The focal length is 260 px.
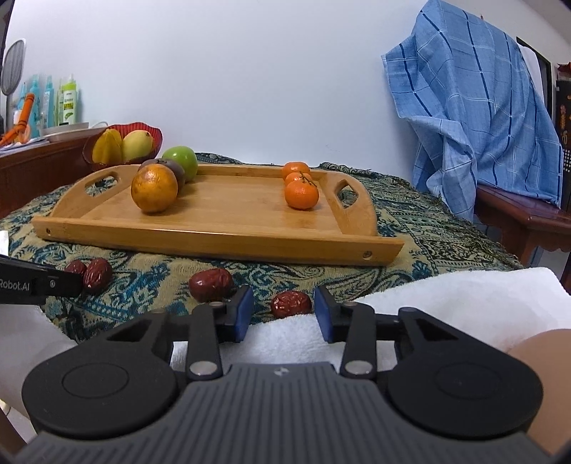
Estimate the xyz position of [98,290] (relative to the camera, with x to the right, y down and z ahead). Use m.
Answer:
(-0.142, 0.049, 0.167)

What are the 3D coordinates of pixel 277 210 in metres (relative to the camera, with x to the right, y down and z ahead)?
(-0.005, -0.020, 0.303)

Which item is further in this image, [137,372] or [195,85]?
[195,85]

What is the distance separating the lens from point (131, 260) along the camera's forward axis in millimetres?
207

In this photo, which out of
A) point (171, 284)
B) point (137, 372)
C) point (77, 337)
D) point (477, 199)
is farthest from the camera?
point (477, 199)

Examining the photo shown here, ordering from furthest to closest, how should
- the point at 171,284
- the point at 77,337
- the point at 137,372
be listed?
1. the point at 171,284
2. the point at 77,337
3. the point at 137,372

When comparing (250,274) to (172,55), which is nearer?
(250,274)

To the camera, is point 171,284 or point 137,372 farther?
point 171,284

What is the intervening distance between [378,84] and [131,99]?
805 mm

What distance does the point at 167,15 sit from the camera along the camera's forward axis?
606mm

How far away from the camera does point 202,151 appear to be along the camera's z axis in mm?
784

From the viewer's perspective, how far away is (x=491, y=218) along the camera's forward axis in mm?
508

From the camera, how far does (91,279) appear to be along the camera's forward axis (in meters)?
0.163

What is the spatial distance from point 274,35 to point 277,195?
0.615 m

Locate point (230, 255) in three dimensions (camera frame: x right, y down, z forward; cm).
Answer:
(-4.2, 2.2, 21.4)

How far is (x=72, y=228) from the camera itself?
0.202 m

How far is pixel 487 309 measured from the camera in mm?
151

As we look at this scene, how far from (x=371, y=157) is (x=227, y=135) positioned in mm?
453

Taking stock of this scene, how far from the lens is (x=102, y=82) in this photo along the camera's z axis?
68.1 centimetres

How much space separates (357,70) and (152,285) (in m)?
0.798

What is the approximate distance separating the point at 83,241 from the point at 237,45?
28.60 inches

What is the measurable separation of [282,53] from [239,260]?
71.2 cm

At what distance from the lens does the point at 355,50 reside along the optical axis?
664 mm
